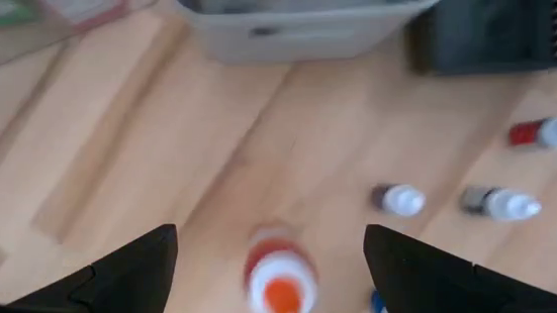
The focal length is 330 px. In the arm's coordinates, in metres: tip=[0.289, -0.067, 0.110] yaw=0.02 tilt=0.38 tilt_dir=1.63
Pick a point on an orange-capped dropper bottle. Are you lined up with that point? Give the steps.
Orange-capped dropper bottle: pixel (279, 277)
Where the gripper would land: (261, 218)
Error right in the image: about 0.004 m
Error up in the image: about -0.018 m
Image right, in the arm's axes = (cos(yaw), sin(yaw)) = (cos(0.02), sin(0.02)) = (1.000, 0.020)
Image up, in the arm's axes = (-sin(yaw), cos(yaw)) = (-0.020, 1.000)
Move = error right * image right + error up * image up = 0.004 * (1.000, 0.020) + (-0.018) * (-0.020, 1.000) = (0.004, -0.018) m
New position = tip + move = (0.289, -0.067) + (0.004, -0.018) = (0.293, -0.085) m
Distance to move = sqrt(0.004^2 + (-0.018)^2) = 0.018 m
Lined up (within 0.02 m)? 0.018 < 0.02, so yes
